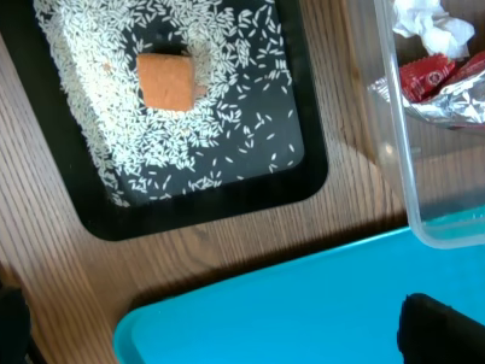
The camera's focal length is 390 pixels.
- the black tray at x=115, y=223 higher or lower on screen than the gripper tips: higher
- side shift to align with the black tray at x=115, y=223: 7.9 centimeters to the left
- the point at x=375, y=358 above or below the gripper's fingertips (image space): below
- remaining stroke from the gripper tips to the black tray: 19.2 centimeters
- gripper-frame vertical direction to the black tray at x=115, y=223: down
